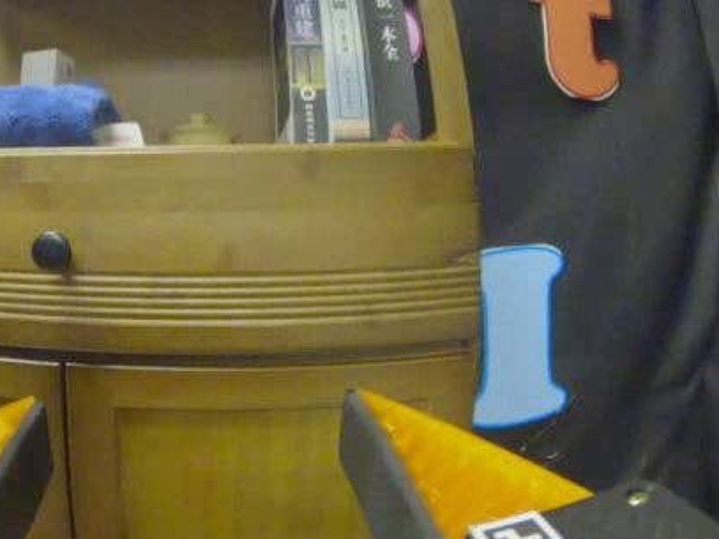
In this picture, how far from the camera is the spot at pixel column 218, row 13, in centimeters? Number only.
65

What's the camera depth reading for the shoe cabinet at column 113, row 262, in centimeters? Number only.
31

how far is it the shoe cabinet at column 113, row 262 to the spot at pixel column 387, row 287
[centimeters] Number only.
16

Tell me how far into the scene the spot at pixel column 617, row 419 sits, measured from the camera. [centimeters] Number only.
84

